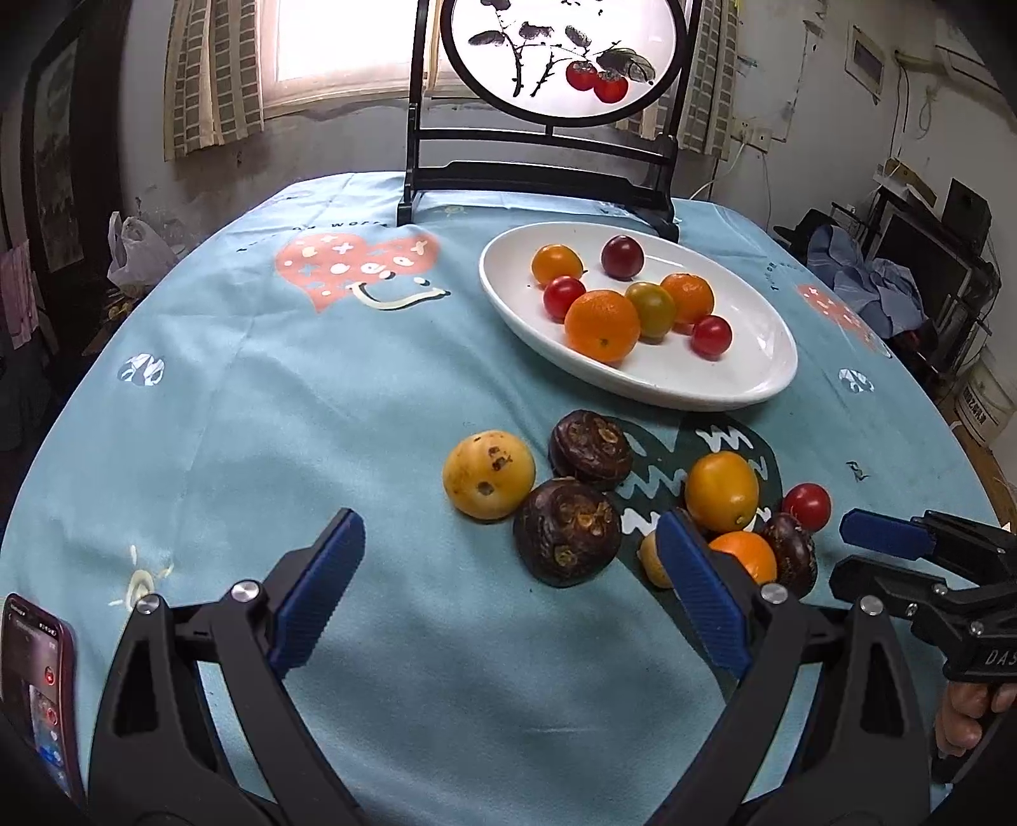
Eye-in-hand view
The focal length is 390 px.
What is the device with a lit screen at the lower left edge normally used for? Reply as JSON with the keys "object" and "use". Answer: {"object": "phone", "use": "calling, messaging and using apps"}
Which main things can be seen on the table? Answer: There is a white plate of small round fruits, more fruits and dark brown corms on the cloth, a black stand with a round painted panel, and a phone.
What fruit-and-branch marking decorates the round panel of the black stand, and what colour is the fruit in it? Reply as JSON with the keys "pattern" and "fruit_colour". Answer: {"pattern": "painted branches with leaves and fruit", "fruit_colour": "red"}
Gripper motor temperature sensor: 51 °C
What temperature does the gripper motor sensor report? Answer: 51 °C
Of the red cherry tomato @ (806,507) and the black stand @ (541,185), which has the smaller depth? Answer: The red cherry tomato.
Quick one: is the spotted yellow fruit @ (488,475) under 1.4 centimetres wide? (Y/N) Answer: N.
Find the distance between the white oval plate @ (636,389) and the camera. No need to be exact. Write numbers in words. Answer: Nineteen centimetres.
